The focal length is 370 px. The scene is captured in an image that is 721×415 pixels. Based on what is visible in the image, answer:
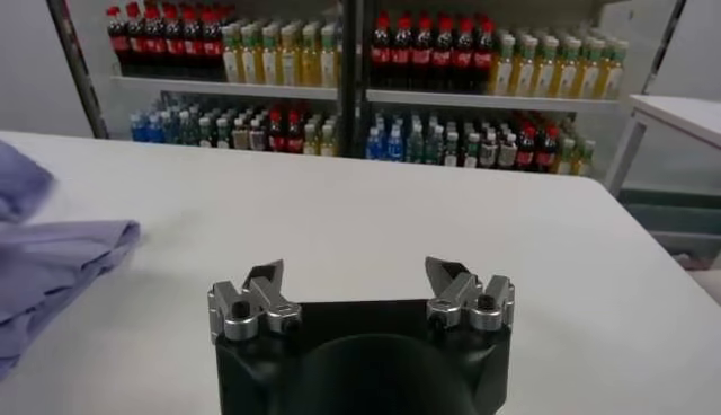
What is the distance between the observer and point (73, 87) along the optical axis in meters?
2.116

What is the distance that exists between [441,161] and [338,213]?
1060mm

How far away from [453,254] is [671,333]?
0.209m

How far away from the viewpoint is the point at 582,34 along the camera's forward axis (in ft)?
4.552

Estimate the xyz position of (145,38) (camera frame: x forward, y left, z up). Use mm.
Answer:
(1366, 808, 637)

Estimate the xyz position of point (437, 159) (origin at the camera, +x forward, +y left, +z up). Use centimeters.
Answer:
(147.4, -28.8, 20.5)

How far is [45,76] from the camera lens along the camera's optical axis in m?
2.092

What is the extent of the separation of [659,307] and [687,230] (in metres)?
2.230

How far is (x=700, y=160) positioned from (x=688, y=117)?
1.538 meters

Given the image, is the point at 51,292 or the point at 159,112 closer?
the point at 51,292

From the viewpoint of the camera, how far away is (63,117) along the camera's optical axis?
220.8 centimetres

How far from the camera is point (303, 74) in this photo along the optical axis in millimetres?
1392

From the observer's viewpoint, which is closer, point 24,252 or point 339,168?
point 24,252

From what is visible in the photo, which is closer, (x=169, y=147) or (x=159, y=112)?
(x=169, y=147)

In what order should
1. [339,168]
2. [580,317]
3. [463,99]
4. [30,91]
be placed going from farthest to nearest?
[30,91], [463,99], [339,168], [580,317]

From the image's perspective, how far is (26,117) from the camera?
2.219 metres

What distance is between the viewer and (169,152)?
2.148 feet

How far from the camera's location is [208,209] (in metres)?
0.496

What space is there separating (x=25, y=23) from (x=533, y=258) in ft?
8.925

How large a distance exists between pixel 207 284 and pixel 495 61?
1.274 metres

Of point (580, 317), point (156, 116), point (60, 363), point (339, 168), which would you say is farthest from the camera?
point (156, 116)

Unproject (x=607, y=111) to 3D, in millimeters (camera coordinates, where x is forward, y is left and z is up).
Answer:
(1328, -872, 360)

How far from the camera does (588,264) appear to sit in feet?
1.373
